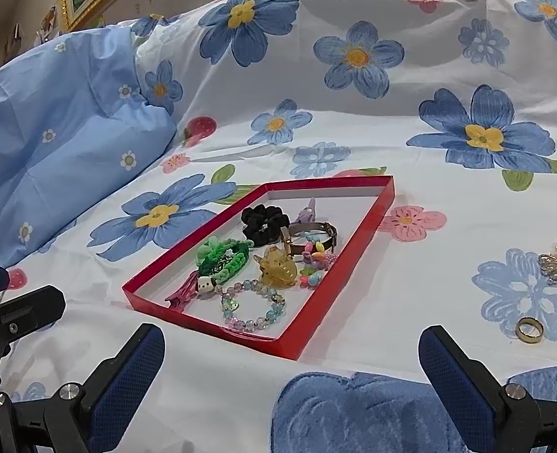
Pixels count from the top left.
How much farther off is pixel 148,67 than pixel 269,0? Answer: About 222 millimeters
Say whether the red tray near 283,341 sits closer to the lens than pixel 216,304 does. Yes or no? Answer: Yes
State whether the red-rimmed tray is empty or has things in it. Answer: It has things in it.
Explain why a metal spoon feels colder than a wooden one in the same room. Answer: Metal conducts heat away from your hand faster than wood does.
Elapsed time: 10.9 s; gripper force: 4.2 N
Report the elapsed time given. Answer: 10.9 s
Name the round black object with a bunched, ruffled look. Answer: It looks like a black hair scrunchie.
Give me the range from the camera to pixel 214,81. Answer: About 691 millimeters
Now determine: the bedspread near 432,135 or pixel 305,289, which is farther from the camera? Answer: The bedspread near 432,135
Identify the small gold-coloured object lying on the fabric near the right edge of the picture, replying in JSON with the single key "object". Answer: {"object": "ring"}
